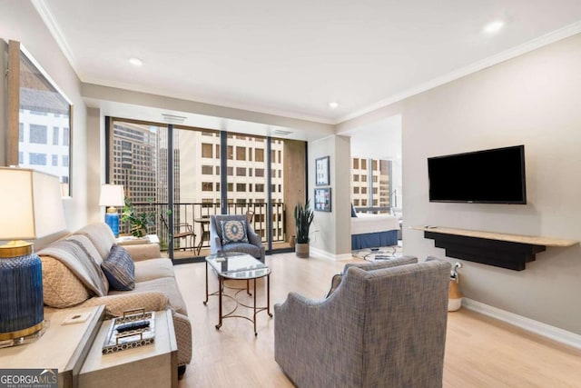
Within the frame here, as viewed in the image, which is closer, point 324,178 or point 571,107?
point 571,107

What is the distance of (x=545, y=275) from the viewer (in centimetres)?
253

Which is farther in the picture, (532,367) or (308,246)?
(308,246)

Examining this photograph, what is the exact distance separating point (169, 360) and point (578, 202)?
3.28m

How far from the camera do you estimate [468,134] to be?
3.13 m

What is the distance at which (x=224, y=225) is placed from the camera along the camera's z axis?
453cm

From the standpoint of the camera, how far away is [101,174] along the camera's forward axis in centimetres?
394

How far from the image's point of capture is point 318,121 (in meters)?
5.20

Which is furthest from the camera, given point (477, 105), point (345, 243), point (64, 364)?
point (345, 243)

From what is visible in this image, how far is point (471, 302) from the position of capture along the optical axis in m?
3.11

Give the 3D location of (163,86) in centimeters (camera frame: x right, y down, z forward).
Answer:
(-173, -146, 374)

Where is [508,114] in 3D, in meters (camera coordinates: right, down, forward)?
(2.23, -0.82, 2.80)

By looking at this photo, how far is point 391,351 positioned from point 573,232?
2.26 metres

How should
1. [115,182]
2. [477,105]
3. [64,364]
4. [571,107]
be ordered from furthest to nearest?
1. [115,182]
2. [477,105]
3. [571,107]
4. [64,364]

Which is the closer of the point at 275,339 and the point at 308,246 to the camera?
the point at 275,339

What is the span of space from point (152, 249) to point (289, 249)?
3233mm

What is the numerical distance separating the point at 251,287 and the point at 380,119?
3187 millimetres

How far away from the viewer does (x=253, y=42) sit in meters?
2.65

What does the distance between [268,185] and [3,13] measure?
4599mm

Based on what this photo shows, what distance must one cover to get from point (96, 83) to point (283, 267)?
3.78 metres

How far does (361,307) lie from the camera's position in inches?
48.3

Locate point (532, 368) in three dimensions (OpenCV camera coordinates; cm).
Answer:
(179, 129, 203)

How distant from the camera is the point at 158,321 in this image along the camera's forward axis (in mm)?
1544
